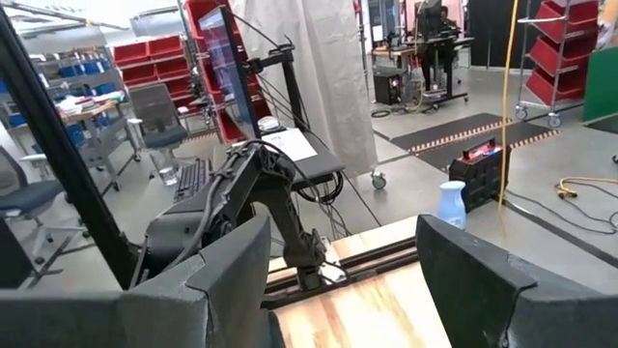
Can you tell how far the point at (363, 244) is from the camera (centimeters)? 89.8 centimeters.
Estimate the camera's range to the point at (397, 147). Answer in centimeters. 365.6 centimeters.
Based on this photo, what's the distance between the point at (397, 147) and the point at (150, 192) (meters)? 2.879 meters.
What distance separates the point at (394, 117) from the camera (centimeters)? 467.2 centimeters.
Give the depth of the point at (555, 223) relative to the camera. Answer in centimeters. 211.1 centimeters.
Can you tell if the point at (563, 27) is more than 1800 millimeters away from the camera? Yes.
